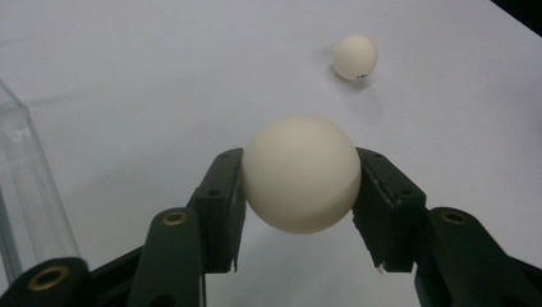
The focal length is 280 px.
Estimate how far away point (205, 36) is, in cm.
25.5
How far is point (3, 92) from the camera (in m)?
0.19
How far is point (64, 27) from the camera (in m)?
0.22
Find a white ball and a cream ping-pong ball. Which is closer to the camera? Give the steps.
White ball: at (354, 55), depth: about 23.9 cm
Cream ping-pong ball: at (302, 164), depth: about 6.6 cm
Depths: 6.6 < 23.9
Closer: cream ping-pong ball
